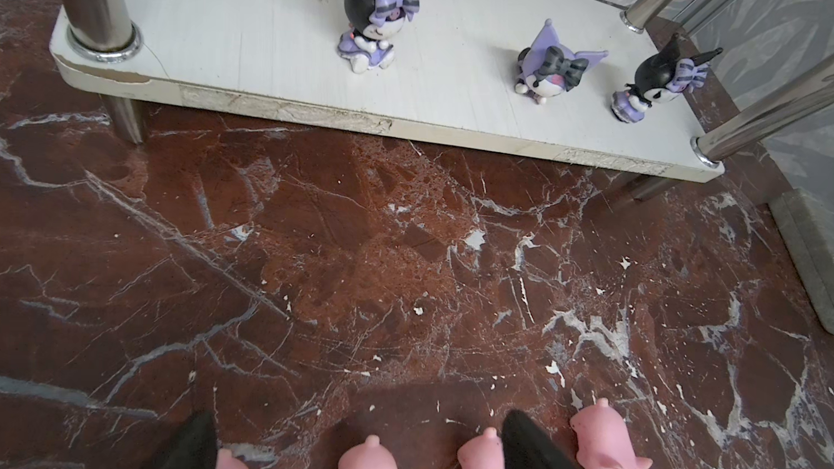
Operator: Suppose the frame were flipped horizontally; would the pink pig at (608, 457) then be rightward of the figurine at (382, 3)?
a: yes
b: no
Robot: b: no
Operator: If a grasp were aimed at the exact centre of this view, on which side of the gripper would the pink pig be, left or right?
a: right
b: left
Robot: a: right
